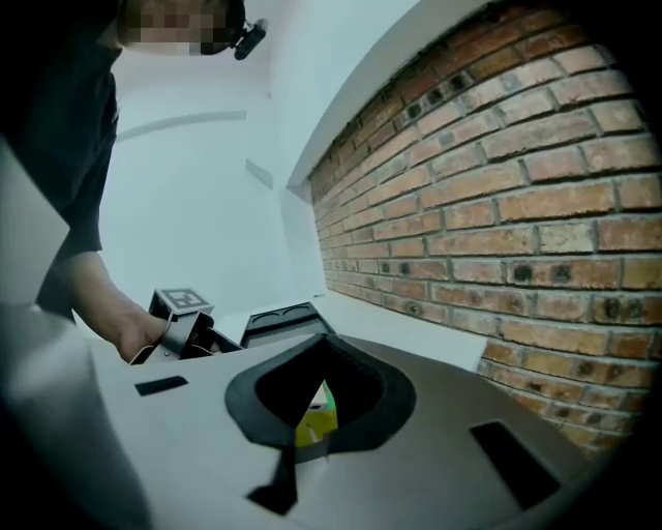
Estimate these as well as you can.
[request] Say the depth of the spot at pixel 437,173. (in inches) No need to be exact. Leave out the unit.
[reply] 11
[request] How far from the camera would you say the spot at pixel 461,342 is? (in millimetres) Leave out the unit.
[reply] 256
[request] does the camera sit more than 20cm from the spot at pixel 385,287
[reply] Yes.
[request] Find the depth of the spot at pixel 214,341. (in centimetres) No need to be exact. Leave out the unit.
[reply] 16
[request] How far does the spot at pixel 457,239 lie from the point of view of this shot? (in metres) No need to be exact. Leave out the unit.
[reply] 0.28
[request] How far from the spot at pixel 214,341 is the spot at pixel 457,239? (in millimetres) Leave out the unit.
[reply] 467
